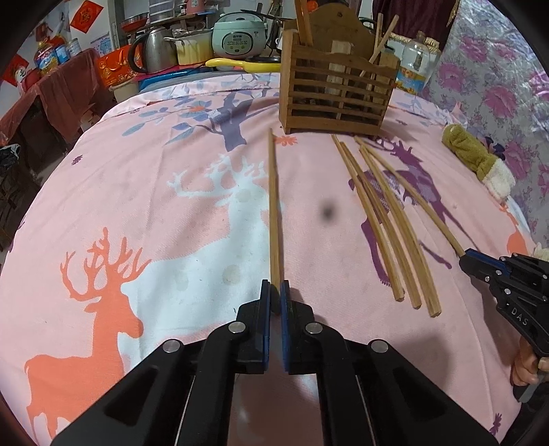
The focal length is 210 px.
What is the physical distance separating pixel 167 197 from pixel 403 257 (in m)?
0.206

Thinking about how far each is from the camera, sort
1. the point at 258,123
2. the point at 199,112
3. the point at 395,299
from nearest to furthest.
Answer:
the point at 395,299, the point at 258,123, the point at 199,112

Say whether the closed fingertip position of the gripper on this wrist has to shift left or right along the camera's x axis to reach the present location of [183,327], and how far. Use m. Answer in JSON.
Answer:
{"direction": "left", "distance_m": 0.055}

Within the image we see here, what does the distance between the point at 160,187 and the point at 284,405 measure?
0.648ft

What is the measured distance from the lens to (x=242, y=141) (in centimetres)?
22.3

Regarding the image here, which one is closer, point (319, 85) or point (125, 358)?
point (125, 358)

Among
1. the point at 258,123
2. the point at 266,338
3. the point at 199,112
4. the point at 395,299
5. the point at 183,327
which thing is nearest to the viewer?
the point at 266,338

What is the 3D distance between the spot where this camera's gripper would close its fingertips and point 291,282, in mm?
11

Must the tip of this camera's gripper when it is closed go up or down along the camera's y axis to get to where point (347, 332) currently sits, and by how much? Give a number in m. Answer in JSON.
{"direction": "down", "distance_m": 0.027}

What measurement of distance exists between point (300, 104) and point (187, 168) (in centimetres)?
15.1

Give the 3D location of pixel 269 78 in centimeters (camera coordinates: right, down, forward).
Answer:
(-1.3, -36.1, 39.6)

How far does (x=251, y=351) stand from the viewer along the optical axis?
67mm

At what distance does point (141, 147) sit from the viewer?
21.6cm

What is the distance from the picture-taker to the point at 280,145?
22.5 centimetres

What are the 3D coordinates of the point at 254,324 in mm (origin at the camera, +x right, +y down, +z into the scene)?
(-9, 37, 81)

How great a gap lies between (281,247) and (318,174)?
9.2 centimetres

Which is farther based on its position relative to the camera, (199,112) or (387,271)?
(199,112)

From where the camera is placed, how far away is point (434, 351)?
105mm

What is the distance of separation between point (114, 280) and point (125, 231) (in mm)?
44

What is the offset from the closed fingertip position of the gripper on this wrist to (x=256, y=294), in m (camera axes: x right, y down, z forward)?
(-0.012, 0.003, -0.004)

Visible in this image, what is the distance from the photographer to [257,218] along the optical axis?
16.1cm

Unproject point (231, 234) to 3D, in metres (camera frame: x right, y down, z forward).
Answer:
(-0.032, 0.001, 0.150)

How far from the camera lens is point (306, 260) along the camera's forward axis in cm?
14.3

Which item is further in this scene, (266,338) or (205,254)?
(205,254)

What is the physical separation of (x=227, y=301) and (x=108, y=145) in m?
0.305

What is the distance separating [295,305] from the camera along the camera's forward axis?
0.096 m

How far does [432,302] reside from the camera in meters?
0.125
